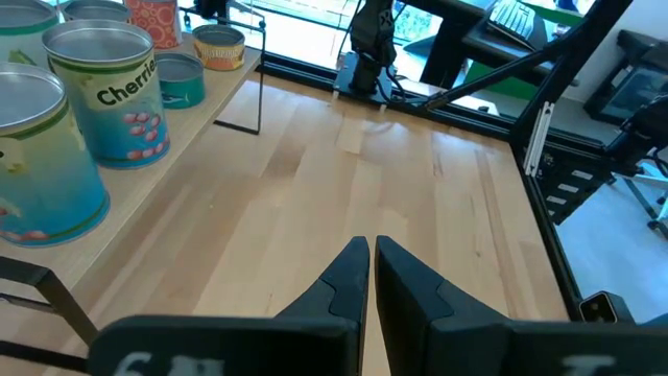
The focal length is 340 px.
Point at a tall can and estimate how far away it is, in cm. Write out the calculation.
Location: (104, 94)
Edge pixels: (90, 20), (134, 167)
Apparent span = sqrt((134 - 90)^2 + (167 - 20)^2) = 153 px
Real span: about 11.5 cm
Depth = focal length * real span / apparent span = 340 * 11.5 / 153 = 25.6 cm
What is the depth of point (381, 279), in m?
0.092
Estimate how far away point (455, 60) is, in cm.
108.6
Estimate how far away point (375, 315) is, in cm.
40.3
